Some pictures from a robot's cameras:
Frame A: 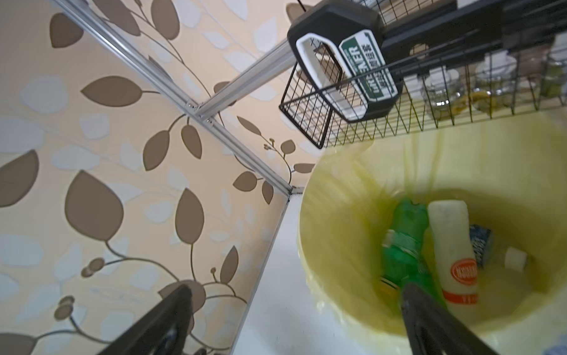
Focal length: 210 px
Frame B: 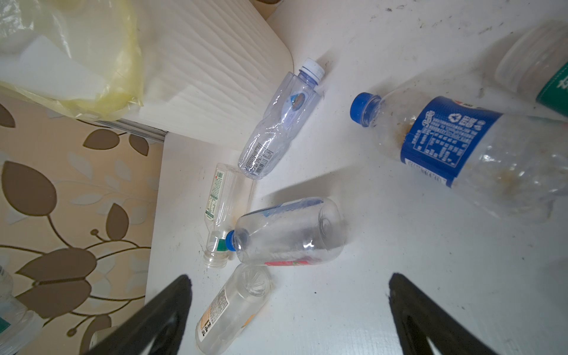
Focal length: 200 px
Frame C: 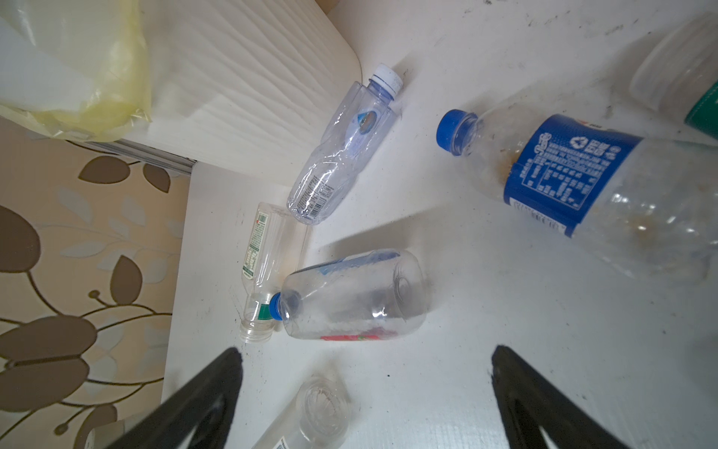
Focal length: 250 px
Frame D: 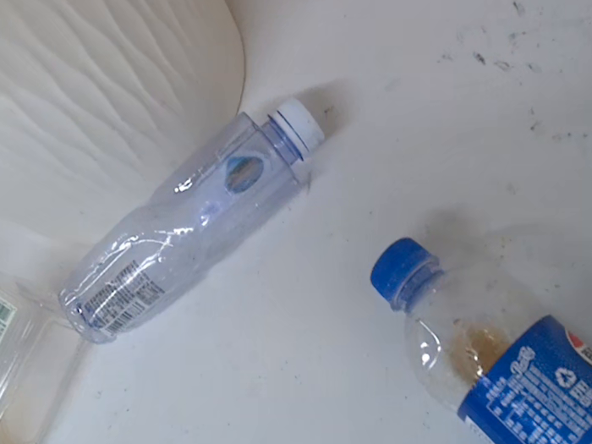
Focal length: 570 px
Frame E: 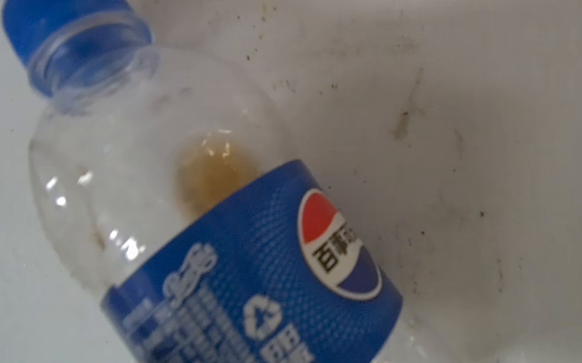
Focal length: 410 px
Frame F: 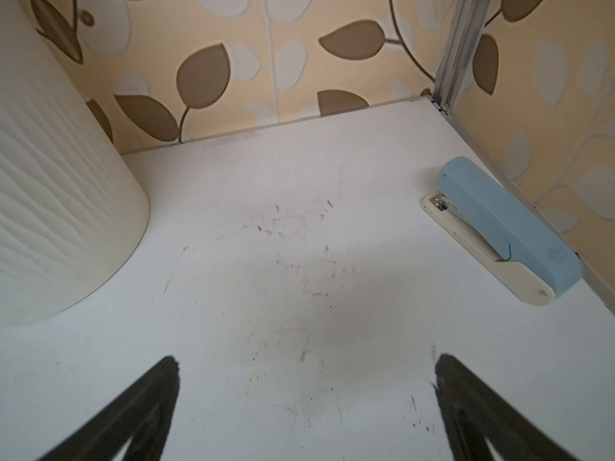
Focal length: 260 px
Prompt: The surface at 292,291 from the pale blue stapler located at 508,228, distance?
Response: A straight line from the surface at 292,291 to the pale blue stapler located at 508,228 would be 218 mm long.

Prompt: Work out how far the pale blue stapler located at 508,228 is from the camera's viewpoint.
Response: The z-distance from the camera to the pale blue stapler located at 508,228 is 244 mm.

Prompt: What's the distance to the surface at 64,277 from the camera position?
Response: Relative to the camera, the surface at 64,277 sits at a depth of 262 mm.

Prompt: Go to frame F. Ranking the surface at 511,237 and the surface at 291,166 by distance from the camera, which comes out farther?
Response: Seen from the camera, of the surface at 511,237 and the surface at 291,166 the further one is the surface at 291,166.

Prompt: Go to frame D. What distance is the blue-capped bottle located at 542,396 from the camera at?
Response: Looking through the camera, the blue-capped bottle located at 542,396 is about 221 mm away.

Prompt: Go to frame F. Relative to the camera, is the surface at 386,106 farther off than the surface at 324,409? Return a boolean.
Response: true

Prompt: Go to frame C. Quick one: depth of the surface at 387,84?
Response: The camera sees the surface at 387,84 at a depth of 256 mm.

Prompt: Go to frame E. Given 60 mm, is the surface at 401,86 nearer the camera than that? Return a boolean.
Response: false

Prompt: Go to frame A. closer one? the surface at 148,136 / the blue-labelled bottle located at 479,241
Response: Comparing the surface at 148,136 with the blue-labelled bottle located at 479,241, the nearer to the camera is the blue-labelled bottle located at 479,241.

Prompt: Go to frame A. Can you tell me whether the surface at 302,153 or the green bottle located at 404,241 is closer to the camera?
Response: Looking at the surface at 302,153 and the green bottle located at 404,241, the camera sits closer to the green bottle located at 404,241.

